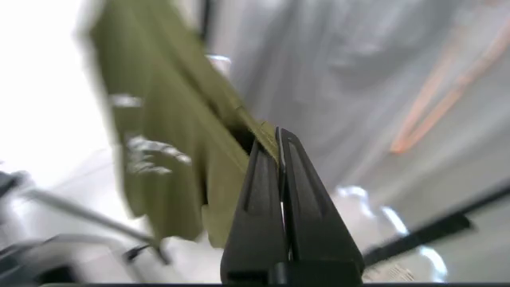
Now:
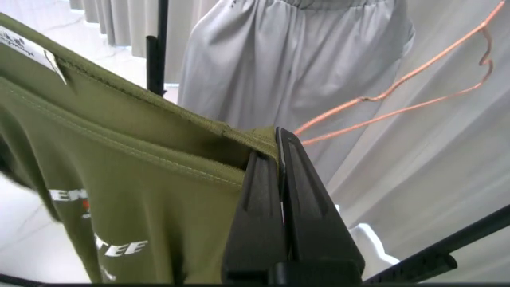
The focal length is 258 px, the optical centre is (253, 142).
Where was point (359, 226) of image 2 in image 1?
[383, 209]
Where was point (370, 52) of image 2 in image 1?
[414, 11]
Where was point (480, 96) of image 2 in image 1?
out of view
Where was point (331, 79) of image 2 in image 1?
[373, 39]
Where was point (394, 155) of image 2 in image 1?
[430, 140]
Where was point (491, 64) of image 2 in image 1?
out of view
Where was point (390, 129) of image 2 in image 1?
[430, 112]
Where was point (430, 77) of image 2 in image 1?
[482, 59]
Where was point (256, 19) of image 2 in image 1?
out of view
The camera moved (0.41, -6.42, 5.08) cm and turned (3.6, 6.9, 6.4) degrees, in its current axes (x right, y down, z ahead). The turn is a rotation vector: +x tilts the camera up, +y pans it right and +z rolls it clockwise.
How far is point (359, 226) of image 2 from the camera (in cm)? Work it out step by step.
Same point in image 1: (383, 209)
Lens distortion: small
Corrected for the turn = (383, 209) rotated by (-3.6, -6.9, -6.4) degrees = (355, 210)
Disparity in y = 210 - 226 = -16 px
Pixels from centre = 210 - 142 = 68 px
Depth = (focal length * move down - pixels from centre * move ahead) / disparity = (258 * (-6.42) - 68 * 5.08) / (-16) = (-1656.36 - 345.44) / (-16) = -2001.8 / (-16) = 125.1 cm
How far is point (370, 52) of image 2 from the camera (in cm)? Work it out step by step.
Same point in image 1: (414, 11)
Lens distortion: small
Corrected for the turn = (414, 11) rotated by (-3.6, -6.9, -6.4) degrees = (357, 24)
Disparity in y = 24 - 52 = -28 px
Pixels from centre = 24 - 142 = -118 px
Depth = (focal length * move down - pixels from centre * move ahead) / disparity = (258 * (-6.42) - (-118) * 5.08) / (-28) = (-1656.36 - (-599.44)) / (-28) = -1056.92 / (-28) = 37.7 cm
